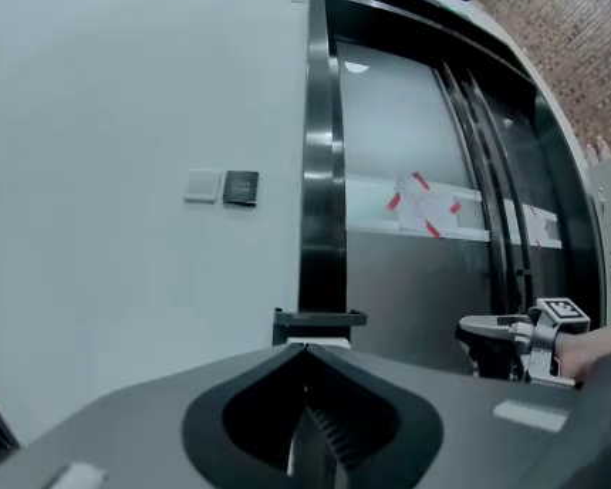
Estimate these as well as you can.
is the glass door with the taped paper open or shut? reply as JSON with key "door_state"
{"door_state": "shut"}
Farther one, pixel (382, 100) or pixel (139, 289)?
Pixel (382, 100)
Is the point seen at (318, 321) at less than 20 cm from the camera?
No
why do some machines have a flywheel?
A flywheel stores rotational energy to keep the machine's speed steady.
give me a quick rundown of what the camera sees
A pale wall with two small square plates sits on the left, next to a dark-framed glass door with a paper stuck on it with red tape. On the right, a hand reaches in near a device carrying a black and white square marker, and there's a brick surface in the top right corner. The gripper's own dark body fills the bottom of the view.
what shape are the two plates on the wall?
Both are roughly square.
